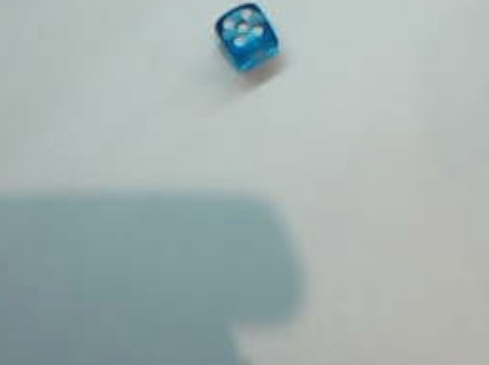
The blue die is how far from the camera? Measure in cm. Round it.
20 cm.
